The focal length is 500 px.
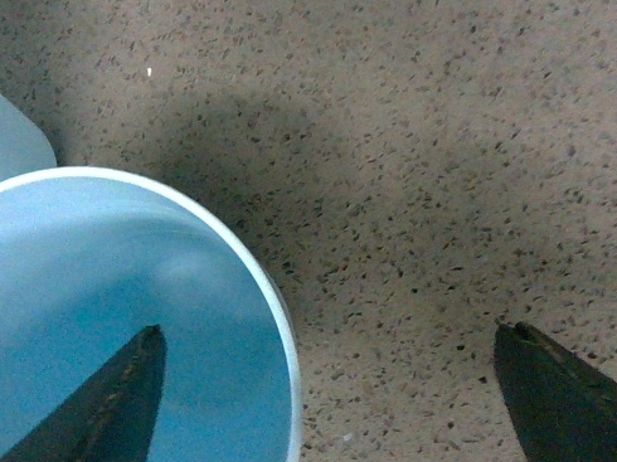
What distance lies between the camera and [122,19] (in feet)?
0.627

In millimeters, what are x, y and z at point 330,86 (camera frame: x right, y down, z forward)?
(8, -51, 177)

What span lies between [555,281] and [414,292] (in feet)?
0.140

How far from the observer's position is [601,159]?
16.4 cm

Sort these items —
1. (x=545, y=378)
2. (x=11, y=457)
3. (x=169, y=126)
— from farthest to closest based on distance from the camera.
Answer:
(x=169, y=126), (x=545, y=378), (x=11, y=457)

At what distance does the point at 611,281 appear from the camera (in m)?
0.158

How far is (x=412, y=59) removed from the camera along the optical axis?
0.176m

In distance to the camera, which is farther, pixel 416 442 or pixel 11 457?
pixel 416 442

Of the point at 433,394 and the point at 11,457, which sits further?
the point at 433,394

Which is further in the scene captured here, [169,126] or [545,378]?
[169,126]

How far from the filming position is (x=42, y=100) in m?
0.189

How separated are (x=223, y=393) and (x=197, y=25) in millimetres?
134

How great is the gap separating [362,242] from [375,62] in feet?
0.211

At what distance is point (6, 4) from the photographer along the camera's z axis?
0.198 m

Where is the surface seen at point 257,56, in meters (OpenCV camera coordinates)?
(-0.019, -0.064, 0.182)

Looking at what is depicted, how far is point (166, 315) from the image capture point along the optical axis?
0.168m

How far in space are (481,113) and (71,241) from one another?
0.133 meters

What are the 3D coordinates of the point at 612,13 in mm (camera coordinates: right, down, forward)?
(101, -73, 172)

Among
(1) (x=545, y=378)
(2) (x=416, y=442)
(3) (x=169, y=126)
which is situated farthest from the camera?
(3) (x=169, y=126)

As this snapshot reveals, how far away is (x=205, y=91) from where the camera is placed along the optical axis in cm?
18.2

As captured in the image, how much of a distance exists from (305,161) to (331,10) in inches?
2.28

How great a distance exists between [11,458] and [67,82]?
0.165 m

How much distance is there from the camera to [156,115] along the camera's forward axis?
18.3 centimetres
